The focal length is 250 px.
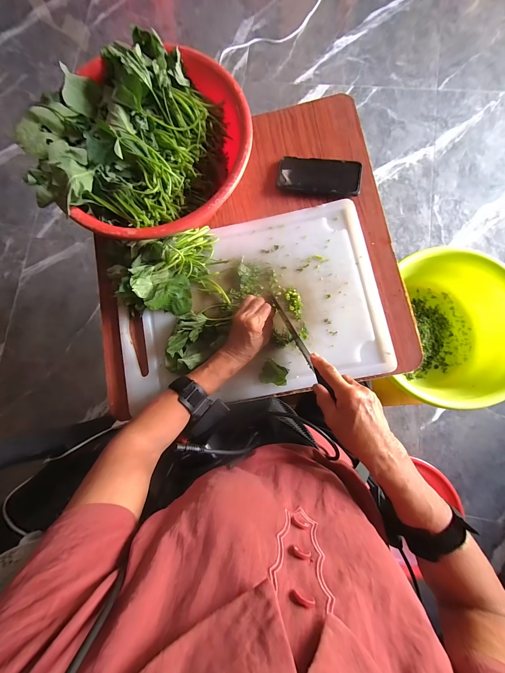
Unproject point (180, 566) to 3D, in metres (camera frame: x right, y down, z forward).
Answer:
(-0.058, 0.183, 0.201)

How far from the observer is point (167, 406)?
366 millimetres

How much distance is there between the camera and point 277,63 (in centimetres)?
109.4

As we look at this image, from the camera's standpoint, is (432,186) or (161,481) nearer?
(161,481)

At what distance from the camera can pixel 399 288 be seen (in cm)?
47.3

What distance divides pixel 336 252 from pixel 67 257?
1042mm

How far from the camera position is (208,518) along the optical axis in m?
0.233

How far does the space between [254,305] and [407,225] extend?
36.45 inches

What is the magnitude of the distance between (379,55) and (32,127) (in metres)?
1.392

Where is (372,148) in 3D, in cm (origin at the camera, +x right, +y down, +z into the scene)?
(48.9, -76.8, 103.3)

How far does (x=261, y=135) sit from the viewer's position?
1.750 ft

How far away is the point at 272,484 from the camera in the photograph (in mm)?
305

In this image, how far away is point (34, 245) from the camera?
98.3 centimetres

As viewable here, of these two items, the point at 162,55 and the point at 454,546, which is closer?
the point at 454,546

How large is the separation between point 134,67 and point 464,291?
2.735ft

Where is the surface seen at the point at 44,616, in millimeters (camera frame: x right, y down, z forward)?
(-135, 182, 164)

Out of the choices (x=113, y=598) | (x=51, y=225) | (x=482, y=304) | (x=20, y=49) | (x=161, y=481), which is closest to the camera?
(x=113, y=598)

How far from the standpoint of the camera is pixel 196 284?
48.1cm

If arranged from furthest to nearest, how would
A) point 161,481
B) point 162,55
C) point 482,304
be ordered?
1. point 482,304
2. point 162,55
3. point 161,481

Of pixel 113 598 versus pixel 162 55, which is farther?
pixel 162 55

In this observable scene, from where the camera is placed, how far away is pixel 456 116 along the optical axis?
1.039 m

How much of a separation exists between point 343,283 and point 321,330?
97 millimetres

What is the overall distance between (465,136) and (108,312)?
1.475 metres
